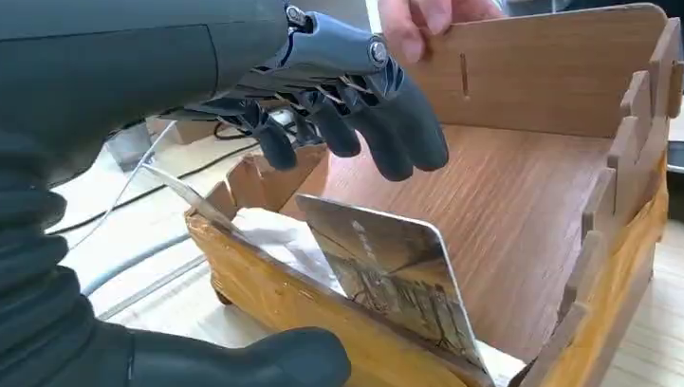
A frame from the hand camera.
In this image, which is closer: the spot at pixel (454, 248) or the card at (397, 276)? the card at (397, 276)
